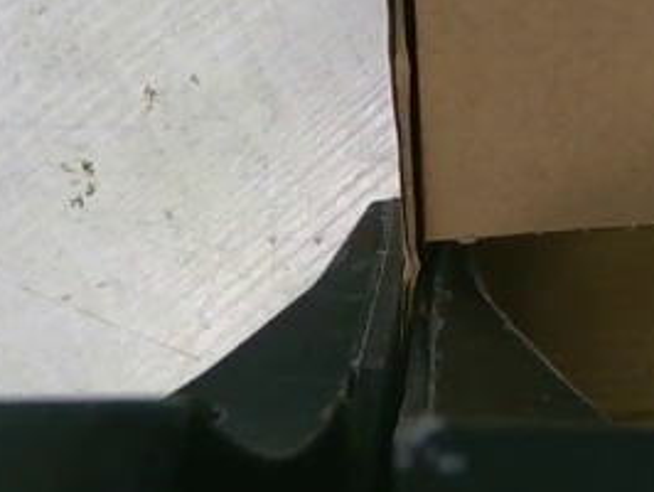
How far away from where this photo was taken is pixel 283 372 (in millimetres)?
88

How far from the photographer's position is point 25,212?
0.808 feet

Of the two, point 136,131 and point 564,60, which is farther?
point 136,131

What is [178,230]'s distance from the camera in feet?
0.780

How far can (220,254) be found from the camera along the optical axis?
0.236 metres

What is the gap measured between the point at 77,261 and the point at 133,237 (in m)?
0.015

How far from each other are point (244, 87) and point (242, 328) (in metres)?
0.057

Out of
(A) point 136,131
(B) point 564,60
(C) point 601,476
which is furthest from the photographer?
(A) point 136,131

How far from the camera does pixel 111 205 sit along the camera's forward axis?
0.241m

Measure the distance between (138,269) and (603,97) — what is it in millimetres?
147

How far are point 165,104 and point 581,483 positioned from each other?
0.215 meters

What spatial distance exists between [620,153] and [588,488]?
9.0cm

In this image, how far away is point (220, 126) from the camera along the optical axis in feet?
0.771

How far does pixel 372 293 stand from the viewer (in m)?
0.108

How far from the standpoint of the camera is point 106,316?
0.795 feet

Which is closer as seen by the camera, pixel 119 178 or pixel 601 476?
pixel 601 476

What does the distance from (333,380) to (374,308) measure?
1.9 cm

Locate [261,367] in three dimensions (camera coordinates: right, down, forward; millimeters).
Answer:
(-6, 11, 89)

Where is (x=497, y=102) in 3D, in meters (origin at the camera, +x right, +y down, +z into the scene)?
(0.022, -0.018, 0.120)

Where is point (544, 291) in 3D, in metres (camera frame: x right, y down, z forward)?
(0.046, 0.010, 0.202)

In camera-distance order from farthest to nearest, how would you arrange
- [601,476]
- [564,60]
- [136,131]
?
[136,131]
[564,60]
[601,476]

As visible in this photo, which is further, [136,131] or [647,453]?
[136,131]

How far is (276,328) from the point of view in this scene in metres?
0.100
